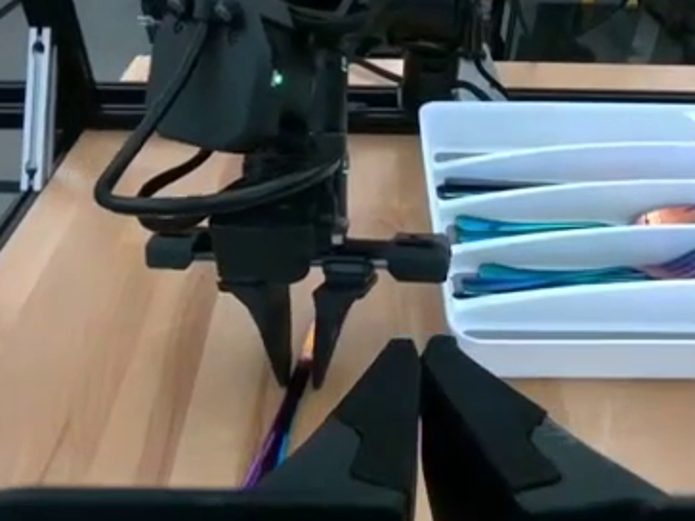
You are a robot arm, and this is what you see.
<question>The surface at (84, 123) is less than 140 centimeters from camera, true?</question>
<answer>Yep</answer>
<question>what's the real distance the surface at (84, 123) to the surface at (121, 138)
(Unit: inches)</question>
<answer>Approx. 1.7 inches</answer>
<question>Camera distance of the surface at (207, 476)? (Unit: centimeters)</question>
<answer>Approx. 35.1 centimeters</answer>
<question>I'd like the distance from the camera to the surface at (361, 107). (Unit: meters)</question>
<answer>Approx. 0.643 meters</answer>
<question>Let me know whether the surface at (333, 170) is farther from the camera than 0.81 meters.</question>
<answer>Nope</answer>
